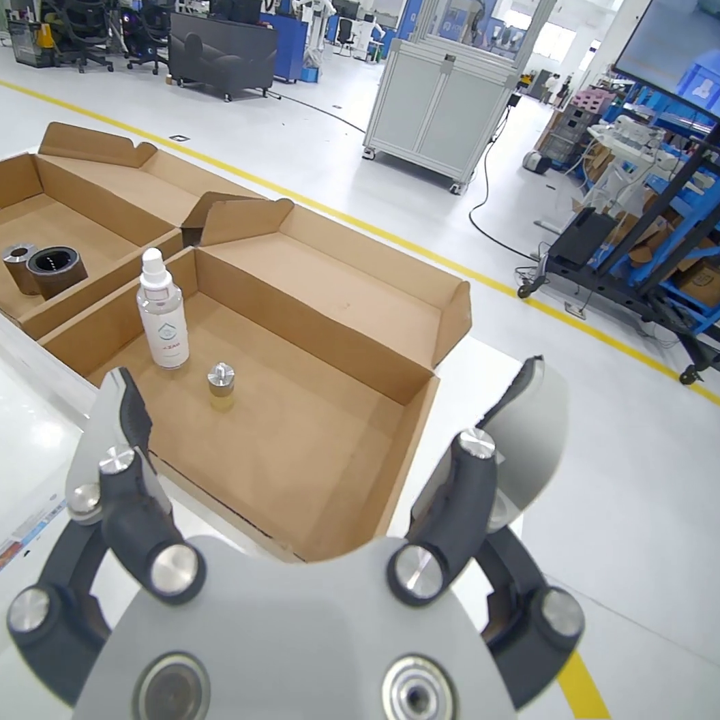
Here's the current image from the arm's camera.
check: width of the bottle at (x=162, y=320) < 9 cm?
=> yes
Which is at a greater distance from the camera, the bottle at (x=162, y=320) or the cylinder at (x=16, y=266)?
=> the cylinder
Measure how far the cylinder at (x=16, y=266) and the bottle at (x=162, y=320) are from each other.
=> 21.6 cm
